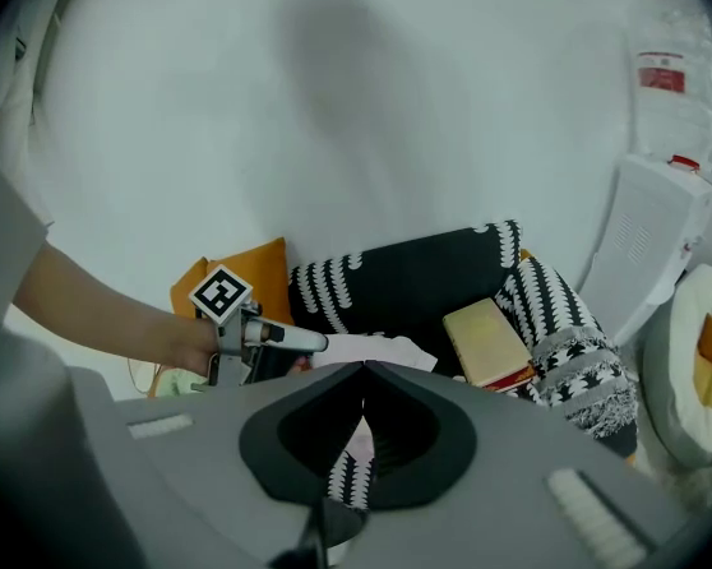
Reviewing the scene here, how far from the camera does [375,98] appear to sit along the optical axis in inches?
12.98

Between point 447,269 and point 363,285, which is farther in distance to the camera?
point 363,285

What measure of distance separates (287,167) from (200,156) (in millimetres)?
319

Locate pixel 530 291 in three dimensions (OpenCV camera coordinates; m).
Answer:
(0.476, 0.027, 0.416)

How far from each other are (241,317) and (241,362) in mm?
62

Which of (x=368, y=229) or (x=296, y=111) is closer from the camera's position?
(x=296, y=111)

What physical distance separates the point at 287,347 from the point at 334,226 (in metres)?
0.418

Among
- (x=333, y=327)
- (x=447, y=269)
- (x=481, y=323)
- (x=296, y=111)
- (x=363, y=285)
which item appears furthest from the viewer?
(x=333, y=327)

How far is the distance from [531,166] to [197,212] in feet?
3.643

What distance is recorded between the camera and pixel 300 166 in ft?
1.514

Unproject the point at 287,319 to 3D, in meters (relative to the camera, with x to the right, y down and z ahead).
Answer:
(-0.235, 0.122, 0.646)

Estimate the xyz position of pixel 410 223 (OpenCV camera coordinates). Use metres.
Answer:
(0.160, -0.179, 0.537)

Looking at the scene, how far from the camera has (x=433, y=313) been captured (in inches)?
23.93

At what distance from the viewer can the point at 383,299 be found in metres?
0.626

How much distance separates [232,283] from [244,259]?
453 mm

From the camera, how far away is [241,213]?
1.893 feet

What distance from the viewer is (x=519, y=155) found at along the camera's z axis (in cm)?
34.2

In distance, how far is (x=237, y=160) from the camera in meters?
0.455

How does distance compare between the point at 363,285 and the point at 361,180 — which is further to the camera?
the point at 363,285

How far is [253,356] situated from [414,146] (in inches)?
21.45

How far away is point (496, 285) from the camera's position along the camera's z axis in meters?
0.512

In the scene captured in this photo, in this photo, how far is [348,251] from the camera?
0.629 meters

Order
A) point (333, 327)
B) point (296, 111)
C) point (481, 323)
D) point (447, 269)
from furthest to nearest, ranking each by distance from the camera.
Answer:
point (333, 327) → point (447, 269) → point (481, 323) → point (296, 111)
